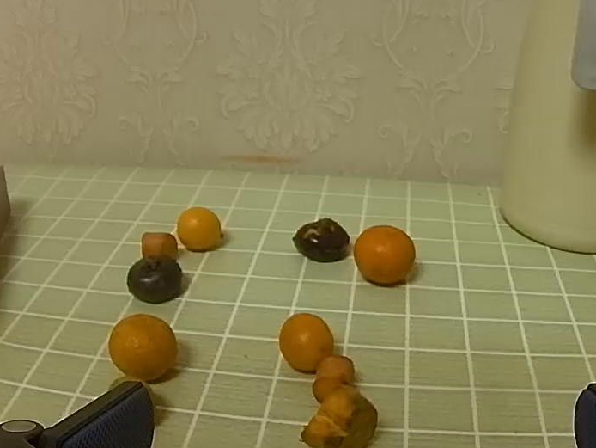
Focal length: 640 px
**Out of the small orange seen at (383, 254) and the cream thermos jug, which is larger in reality?**
cream thermos jug

**Looking at this image, is the dark wrinkled fruit seen at (321, 242) placed to the right or the left of the cream thermos jug?**
left

**Which direction, right or left, gets the cream thermos jug over to the small orange seen at (383, 254)?**
left

**To place the cream thermos jug at the dark wrinkled fruit seen at (321, 242), would a person move it down or up in the picture?**
down

